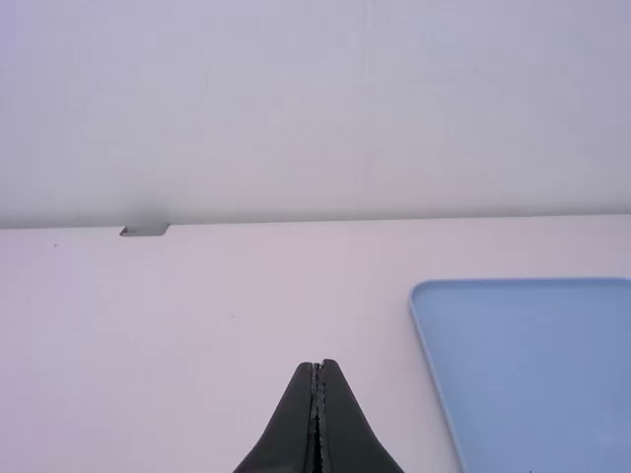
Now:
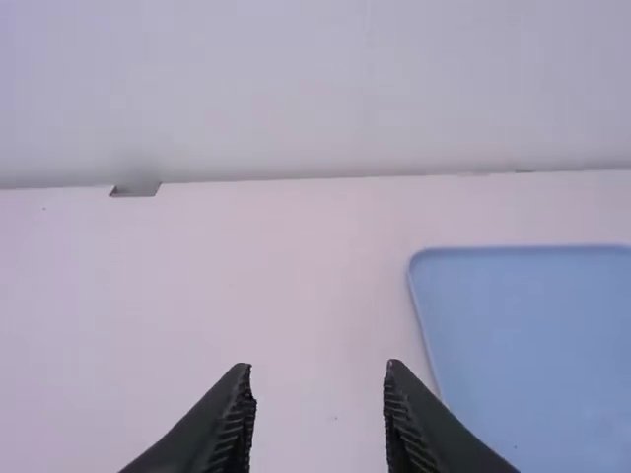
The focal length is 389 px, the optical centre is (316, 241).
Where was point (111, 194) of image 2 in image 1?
[121, 234]
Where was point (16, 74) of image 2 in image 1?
[44, 122]
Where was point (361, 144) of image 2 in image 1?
[361, 187]
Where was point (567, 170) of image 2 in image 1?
[562, 213]
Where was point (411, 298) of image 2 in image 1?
[414, 326]
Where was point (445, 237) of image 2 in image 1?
[446, 271]
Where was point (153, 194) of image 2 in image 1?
[161, 234]
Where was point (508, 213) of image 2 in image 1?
[507, 249]
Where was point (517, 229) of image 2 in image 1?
[516, 263]
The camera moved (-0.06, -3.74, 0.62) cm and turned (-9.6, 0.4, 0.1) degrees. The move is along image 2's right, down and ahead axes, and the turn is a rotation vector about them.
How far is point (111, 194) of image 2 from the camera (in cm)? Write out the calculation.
Same point in image 1: (121, 234)
Lens distortion: small
Without the rotation = (121, 234) rotated by (9.6, -0.4, -0.1) degrees = (114, 168)
Shift in y = 168 - 194 = -26 px
Pixels from centre = 168 - 241 = -73 px
Depth = (focal length · move down - pixels from centre · move ahead) / shift = (389 · (-3.74) - (-73) · 0.62) / (-26) = (-1454.86 - (-45.26)) / (-26) = -1409.6 / (-26) = 54.2 cm
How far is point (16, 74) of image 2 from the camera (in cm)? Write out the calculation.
Same point in image 1: (44, 122)
Lens distortion: small
Without the rotation = (44, 122) rotated by (9.6, -0.4, -0.1) degrees = (20, 46)
Shift in y = 46 - 74 = -28 px
Pixels from centre = 46 - 241 = -195 px
Depth = (focal length · move down - pixels from centre · move ahead) / shift = (389 · (-3.74) - (-195) · 0.62) / (-28) = (-1454.86 - (-120.9)) / (-28) = -1333.96 / (-28) = 47.6 cm
